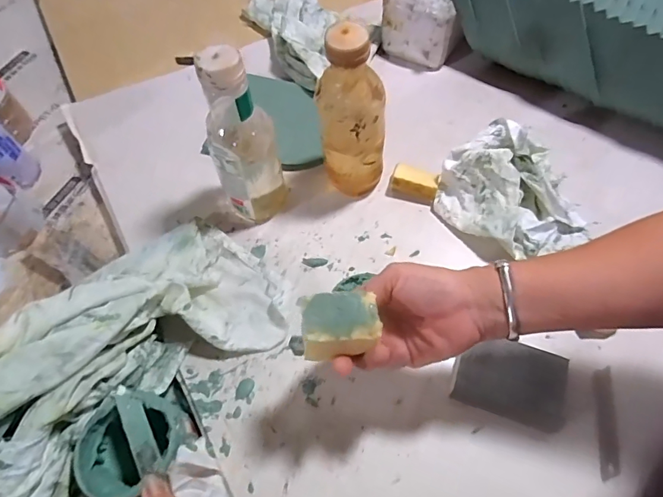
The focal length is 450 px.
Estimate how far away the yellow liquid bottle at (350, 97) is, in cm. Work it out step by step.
Edges: (350, 20), (350, 196)
Actual size ≈ 18.7 cm
Size in the image = 196 − 20 = 176 px
Depth = focal length × actual size / size in the image = 450 × 18.7 / 176 = 47.8 cm
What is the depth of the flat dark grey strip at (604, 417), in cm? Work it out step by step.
Edges: (602, 368), (612, 478)
Actual size ≈ 10.3 cm
Size in the image = √((612 − 602)² + (478 − 368)²) = 110 px
Depth = focal length × actual size / size in the image = 450 × 10.3 / 110 = 42.1 cm
